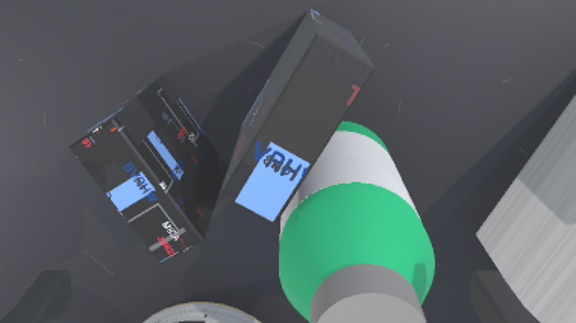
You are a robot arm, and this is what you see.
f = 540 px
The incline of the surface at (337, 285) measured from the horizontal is 90°.
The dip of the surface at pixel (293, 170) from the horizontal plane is 0°.
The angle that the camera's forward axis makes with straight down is 21°.
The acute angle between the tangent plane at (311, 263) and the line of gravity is 27°.
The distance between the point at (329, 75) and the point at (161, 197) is 7 centimeters.
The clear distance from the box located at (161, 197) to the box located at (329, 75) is 2 centimeters.
